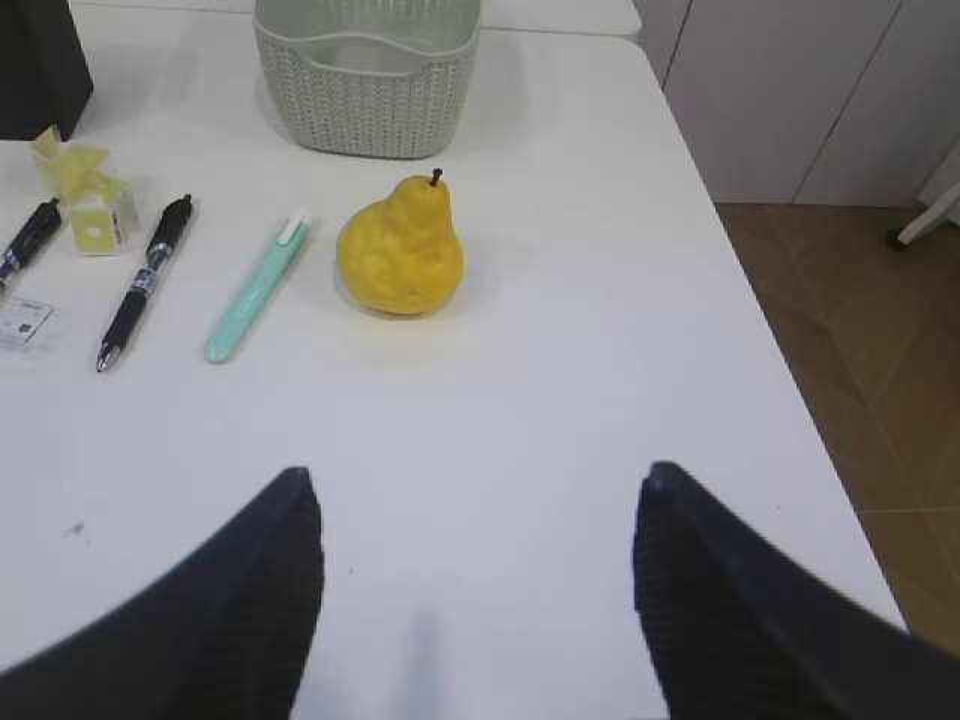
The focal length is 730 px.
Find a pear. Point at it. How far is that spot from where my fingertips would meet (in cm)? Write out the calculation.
Where the fingertips would meet: at (475, 485), depth ≈ 12.1 cm
Pear: at (401, 248), depth ≈ 40.6 cm
Ahead = object depth − fingertip depth = 40.6 − 12.1 = 28.5 cm
Right of the fingertips ≈ -4.4 cm
Down from the fingertips ≈ -7.1 cm
Straight-line distance = √(ahead² + right² + down²) = √(28.5² + (-4.4)² + (-7.1)²) = 29.7 cm
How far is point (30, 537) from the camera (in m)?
0.335
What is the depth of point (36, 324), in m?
0.398
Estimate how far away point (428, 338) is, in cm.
43.7
